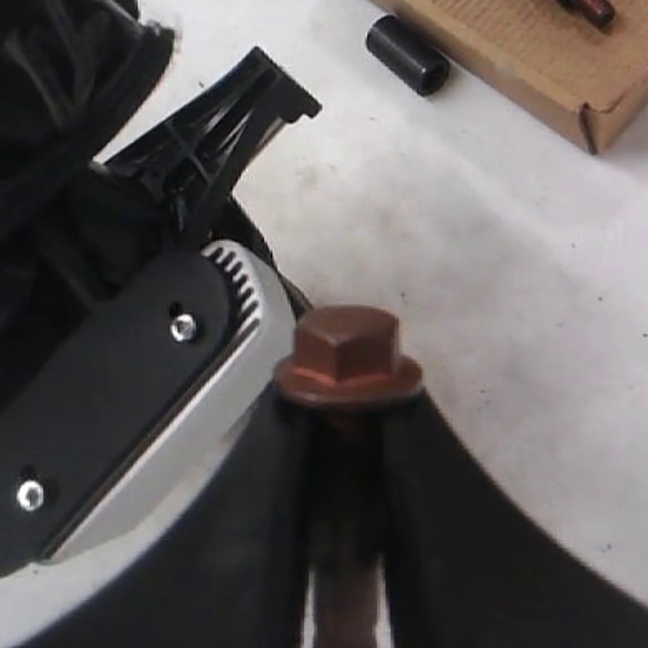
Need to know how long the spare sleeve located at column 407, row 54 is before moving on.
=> About 0.038 meters.
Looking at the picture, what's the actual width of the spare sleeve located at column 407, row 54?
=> About 0.019 meters.
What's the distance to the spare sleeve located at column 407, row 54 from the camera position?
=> About 0.322 meters.
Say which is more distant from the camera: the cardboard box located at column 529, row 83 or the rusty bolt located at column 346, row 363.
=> The cardboard box.
